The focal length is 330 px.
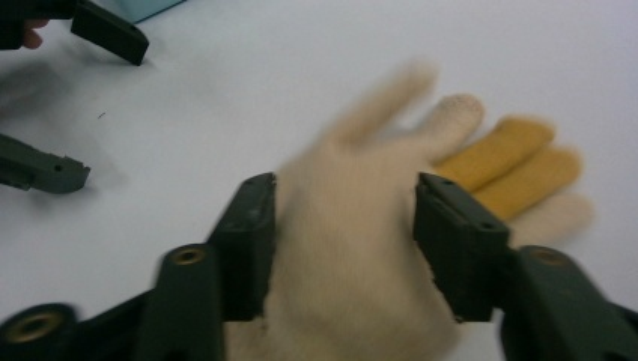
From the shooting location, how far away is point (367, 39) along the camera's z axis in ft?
0.697

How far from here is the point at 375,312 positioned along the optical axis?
9.8 cm

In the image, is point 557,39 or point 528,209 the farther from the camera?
point 557,39

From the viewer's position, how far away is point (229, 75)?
0.666 ft

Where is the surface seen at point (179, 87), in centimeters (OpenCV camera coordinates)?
(-8.5, -5.6, 20.0)

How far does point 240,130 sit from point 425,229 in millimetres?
121

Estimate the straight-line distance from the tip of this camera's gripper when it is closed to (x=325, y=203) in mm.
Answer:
18

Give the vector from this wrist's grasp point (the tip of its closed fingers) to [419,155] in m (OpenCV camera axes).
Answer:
(0.036, -0.017, 0.032)

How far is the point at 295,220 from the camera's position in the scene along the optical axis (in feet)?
0.411

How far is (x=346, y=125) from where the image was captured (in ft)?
0.555

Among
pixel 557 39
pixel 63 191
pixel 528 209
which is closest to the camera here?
pixel 528 209

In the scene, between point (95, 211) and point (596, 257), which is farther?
point (95, 211)

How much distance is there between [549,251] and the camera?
67mm

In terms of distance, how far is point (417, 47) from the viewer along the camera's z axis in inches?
8.10

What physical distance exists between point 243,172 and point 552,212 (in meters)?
0.139

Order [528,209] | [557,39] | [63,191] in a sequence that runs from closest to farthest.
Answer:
1. [528,209]
2. [63,191]
3. [557,39]

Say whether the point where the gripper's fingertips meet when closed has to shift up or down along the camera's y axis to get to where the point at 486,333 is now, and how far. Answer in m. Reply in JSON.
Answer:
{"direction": "down", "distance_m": 0.043}

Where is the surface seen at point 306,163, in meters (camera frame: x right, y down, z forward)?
(-0.006, -0.008, 0.156)

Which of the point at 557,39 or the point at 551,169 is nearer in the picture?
the point at 551,169

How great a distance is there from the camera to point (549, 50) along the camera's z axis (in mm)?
196

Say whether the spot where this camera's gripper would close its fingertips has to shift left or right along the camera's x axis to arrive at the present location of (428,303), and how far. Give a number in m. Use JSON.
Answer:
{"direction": "right", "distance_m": 0.025}

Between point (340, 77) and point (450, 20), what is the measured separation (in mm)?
91

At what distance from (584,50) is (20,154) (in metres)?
0.298

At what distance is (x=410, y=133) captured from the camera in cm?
16.8

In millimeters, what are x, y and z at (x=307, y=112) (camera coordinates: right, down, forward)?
(-6, -38, 183)

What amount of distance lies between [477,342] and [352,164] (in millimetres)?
81

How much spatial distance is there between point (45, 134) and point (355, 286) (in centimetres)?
19.6
